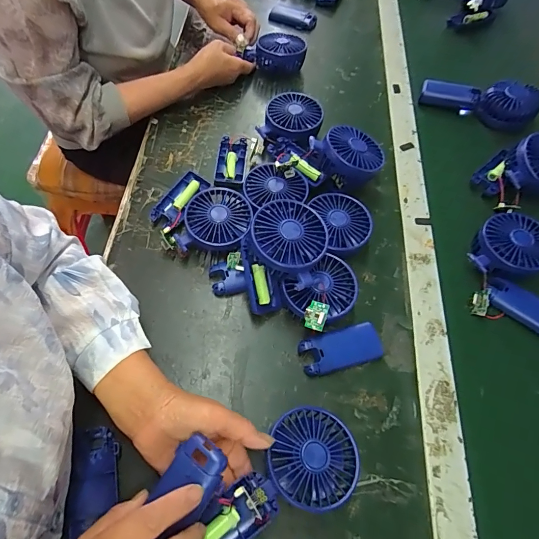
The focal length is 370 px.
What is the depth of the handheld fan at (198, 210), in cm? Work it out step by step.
Edge pixels: (150, 213), (251, 212)
True span ≈ 13.7 cm
Span in pixels = √((251 - 150)² + (213 - 212)²) = 101 px
Distance from the camera = focal length · true span / span in pixels = 370 · 13.7 / 101 = 50.2 cm
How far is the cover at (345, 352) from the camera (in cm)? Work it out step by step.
Edge pixels: (303, 367), (381, 343)
True span ≈ 9.5 cm
Span in pixels = √((381 - 303)² + (367 - 343)²) = 82 px
Distance from the camera = focal length · true span / span in pixels = 370 · 9.5 / 82 = 42.9 cm
